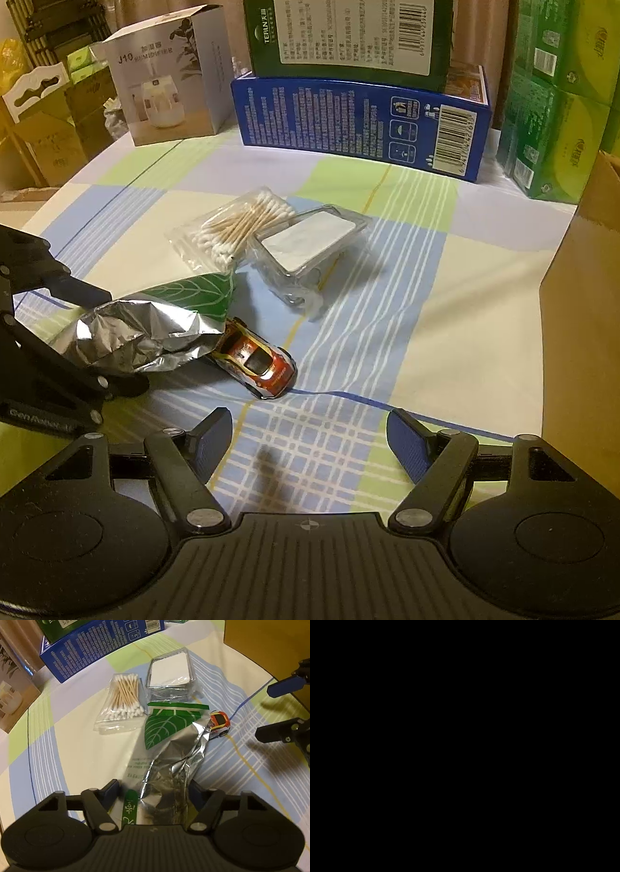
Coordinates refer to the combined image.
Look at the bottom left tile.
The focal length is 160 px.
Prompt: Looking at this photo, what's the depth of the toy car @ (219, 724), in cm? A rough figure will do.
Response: 17 cm.

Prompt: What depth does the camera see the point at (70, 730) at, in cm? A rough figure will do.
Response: 22 cm.

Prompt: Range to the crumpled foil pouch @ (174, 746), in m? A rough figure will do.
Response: 0.14 m.

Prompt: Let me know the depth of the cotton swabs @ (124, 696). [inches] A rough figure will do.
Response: 8 in.

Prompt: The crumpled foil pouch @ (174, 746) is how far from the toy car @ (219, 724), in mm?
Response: 69 mm.

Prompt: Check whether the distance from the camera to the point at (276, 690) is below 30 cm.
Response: Yes.

